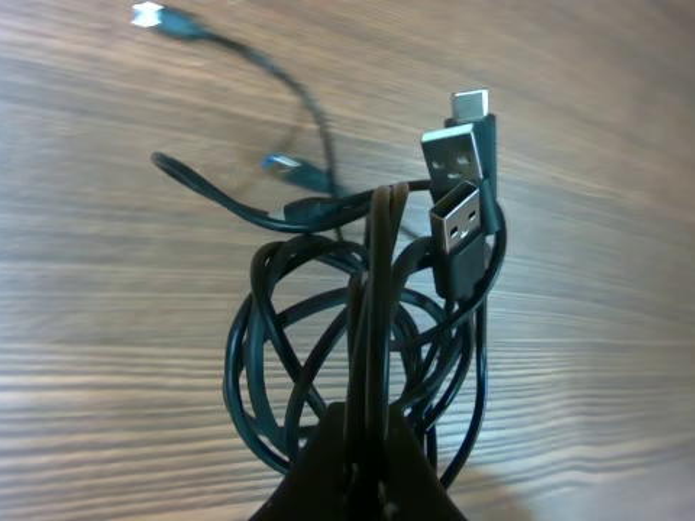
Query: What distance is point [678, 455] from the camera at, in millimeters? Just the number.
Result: 510
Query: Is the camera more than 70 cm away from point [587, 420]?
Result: No
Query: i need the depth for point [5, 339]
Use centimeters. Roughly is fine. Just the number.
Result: 21
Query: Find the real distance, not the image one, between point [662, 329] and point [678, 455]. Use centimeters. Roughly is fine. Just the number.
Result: 18
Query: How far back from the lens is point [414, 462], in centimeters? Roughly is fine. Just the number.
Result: 7
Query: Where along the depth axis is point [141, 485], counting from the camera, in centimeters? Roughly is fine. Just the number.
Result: 25
